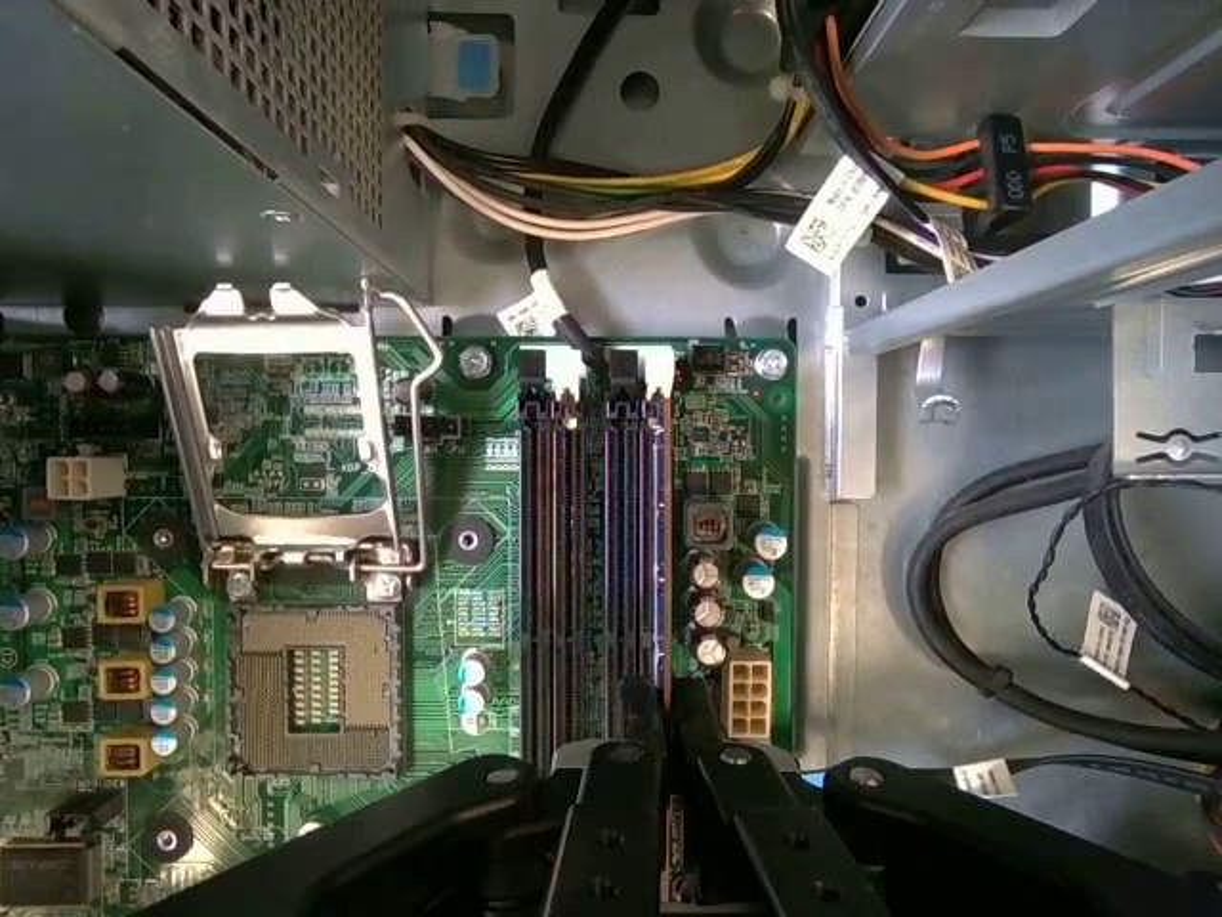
The open processor socket at (x=316, y=690) has a width of 0.041 metres.
The real-world distance between the open processor socket at (x=316, y=690) and the ram at (x=655, y=518) is approximately 0.095 metres.
